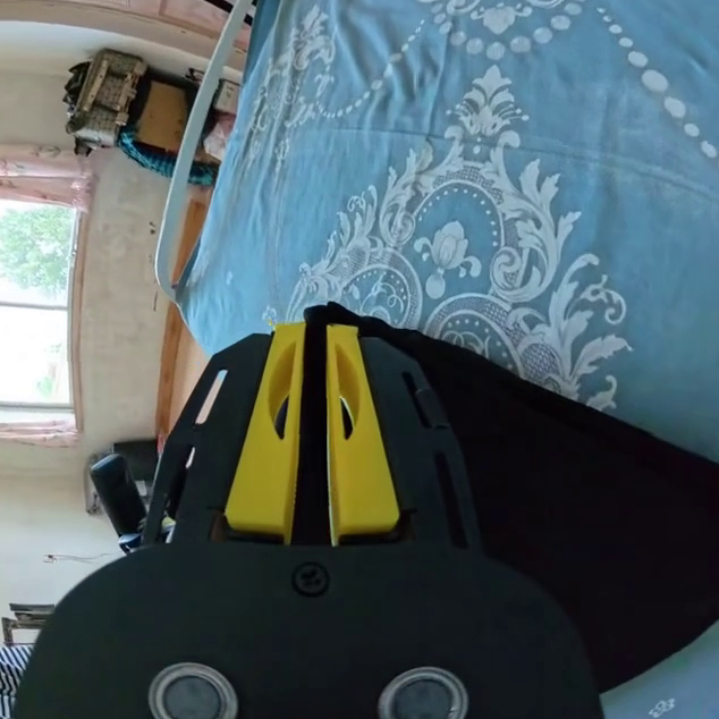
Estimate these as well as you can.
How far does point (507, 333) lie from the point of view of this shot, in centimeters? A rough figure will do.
Roughly 23 centimeters
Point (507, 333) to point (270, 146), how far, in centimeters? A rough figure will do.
Roughly 53 centimeters
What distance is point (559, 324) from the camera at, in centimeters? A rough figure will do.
Roughly 20 centimeters
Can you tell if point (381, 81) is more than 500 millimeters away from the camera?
No
